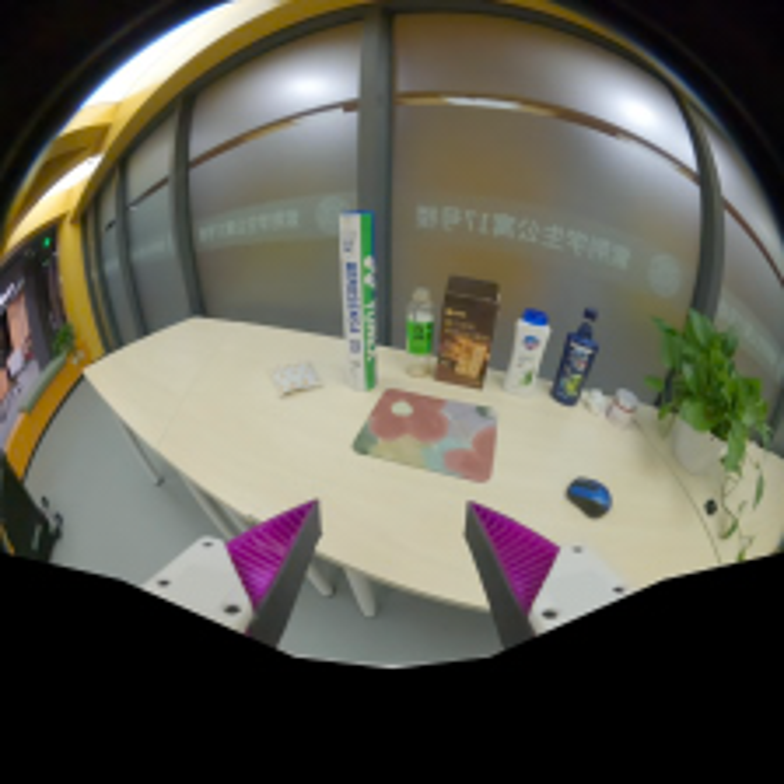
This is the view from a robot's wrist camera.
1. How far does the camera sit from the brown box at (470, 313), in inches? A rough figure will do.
24 inches
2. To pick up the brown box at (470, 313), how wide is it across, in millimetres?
106 millimetres
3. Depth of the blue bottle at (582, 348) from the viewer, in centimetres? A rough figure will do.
57 centimetres
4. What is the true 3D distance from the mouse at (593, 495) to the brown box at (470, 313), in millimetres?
430 millimetres
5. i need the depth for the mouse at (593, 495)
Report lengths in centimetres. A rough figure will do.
41 centimetres
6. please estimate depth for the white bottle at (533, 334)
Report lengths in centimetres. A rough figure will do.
60 centimetres
